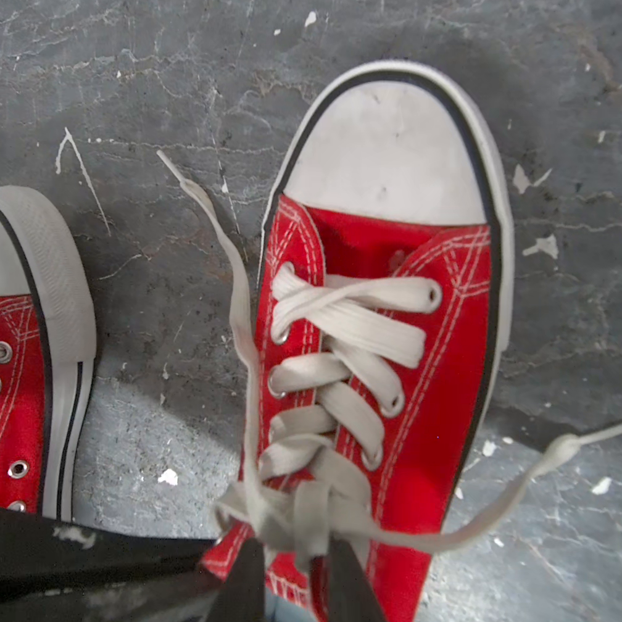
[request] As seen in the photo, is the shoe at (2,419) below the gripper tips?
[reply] No.
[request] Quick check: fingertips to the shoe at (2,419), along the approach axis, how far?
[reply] 9.5 cm.
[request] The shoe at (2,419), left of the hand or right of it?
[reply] Left.
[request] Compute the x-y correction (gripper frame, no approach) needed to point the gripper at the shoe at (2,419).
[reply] 14.4 cm left, then 4.1 cm down.
